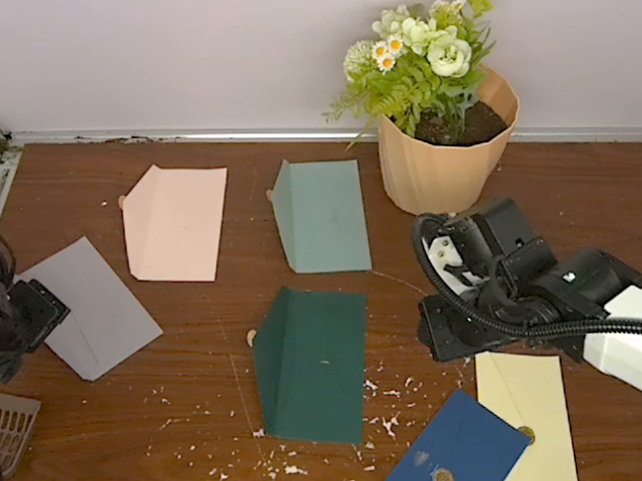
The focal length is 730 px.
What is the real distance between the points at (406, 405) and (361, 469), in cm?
10.3
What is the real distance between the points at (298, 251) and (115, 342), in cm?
29.5
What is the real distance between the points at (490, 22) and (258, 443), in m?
0.62
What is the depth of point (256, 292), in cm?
104.6
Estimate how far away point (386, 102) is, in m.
0.86
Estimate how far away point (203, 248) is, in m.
1.10
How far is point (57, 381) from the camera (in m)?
0.95
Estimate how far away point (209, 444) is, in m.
0.90
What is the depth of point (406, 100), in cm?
87.0
